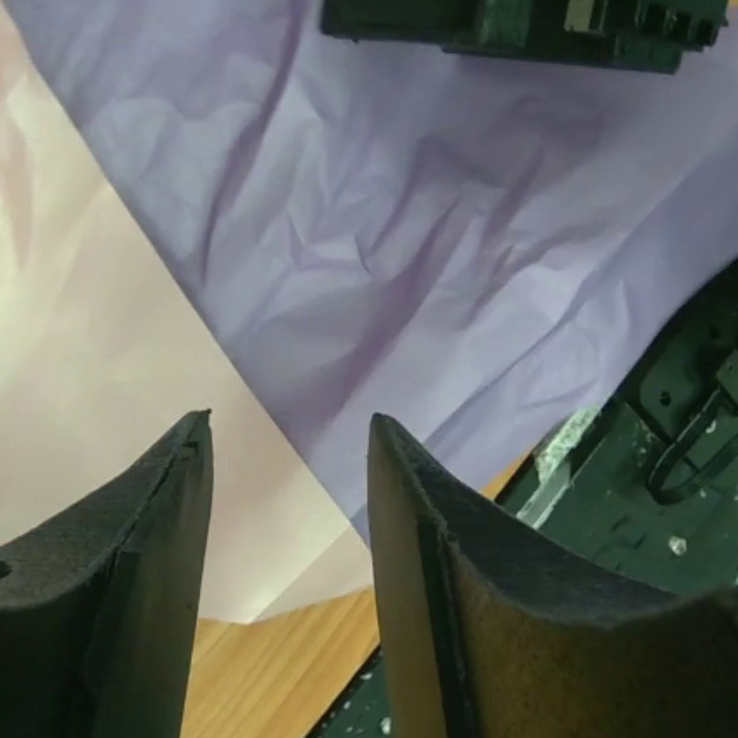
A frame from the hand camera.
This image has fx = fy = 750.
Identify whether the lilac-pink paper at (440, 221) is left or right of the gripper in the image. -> Right
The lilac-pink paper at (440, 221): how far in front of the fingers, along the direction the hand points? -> 13.3 cm
